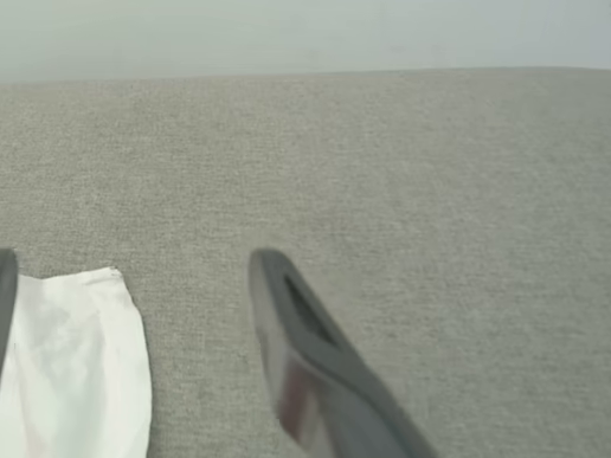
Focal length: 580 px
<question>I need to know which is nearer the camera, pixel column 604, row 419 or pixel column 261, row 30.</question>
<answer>Pixel column 604, row 419.</answer>
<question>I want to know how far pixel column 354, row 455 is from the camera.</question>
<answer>7.5 cm.</answer>
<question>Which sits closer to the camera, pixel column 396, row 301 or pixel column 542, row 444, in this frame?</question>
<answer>Pixel column 542, row 444.</answer>
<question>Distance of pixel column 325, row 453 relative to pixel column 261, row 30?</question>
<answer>57.6 cm.</answer>
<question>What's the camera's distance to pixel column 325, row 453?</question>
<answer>7.9 cm.</answer>
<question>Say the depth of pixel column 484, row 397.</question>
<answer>24.3 cm.</answer>
